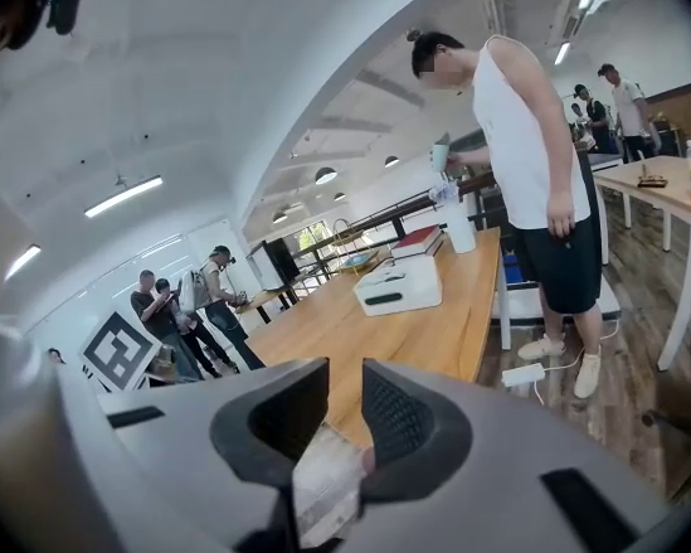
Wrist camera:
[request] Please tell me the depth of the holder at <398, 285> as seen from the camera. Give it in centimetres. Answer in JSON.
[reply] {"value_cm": 50.4}
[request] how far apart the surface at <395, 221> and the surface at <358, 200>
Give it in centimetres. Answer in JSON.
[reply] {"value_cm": 588.8}
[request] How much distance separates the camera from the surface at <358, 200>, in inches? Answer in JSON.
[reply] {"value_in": 267.0}
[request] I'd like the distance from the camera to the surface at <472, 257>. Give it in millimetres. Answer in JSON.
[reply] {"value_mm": 606}
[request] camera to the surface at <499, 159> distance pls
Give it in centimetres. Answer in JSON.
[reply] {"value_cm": 47.4}
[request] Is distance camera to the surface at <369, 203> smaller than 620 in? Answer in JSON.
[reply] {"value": true}
